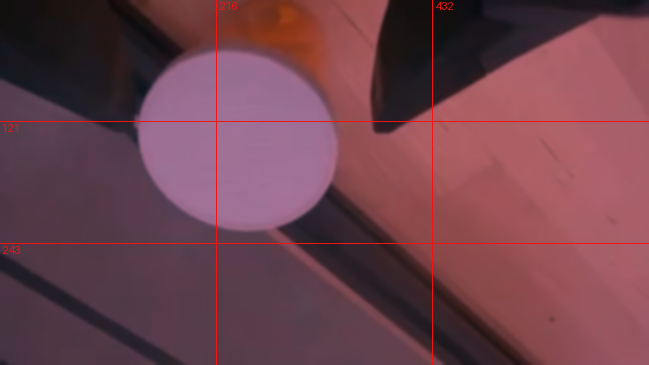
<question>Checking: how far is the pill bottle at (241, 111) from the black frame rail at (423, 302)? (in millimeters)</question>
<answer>It's about 135 mm.</answer>
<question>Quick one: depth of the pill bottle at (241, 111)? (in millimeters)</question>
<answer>That's 96 mm.</answer>
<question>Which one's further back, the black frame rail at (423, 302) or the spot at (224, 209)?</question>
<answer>That's the black frame rail at (423, 302).</answer>
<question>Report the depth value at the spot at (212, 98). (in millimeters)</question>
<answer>It's about 94 mm away.</answer>
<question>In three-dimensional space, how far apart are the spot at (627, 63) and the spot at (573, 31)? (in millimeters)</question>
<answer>Best guess: 23 mm.</answer>
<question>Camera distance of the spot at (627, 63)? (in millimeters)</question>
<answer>Somewhere near 155 mm.</answer>
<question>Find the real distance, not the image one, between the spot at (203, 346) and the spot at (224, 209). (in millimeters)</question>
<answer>I'd say 1549 mm.</answer>
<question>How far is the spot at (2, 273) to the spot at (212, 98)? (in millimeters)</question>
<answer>Looks like 1555 mm.</answer>
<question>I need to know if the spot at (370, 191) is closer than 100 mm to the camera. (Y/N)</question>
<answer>N</answer>
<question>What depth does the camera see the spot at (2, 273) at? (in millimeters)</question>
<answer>1310 mm.</answer>
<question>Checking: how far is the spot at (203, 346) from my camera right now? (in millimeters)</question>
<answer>Roughly 1514 mm from the viewpoint.</answer>
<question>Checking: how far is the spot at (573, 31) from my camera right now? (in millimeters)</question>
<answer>Estimated at 147 mm.</answer>
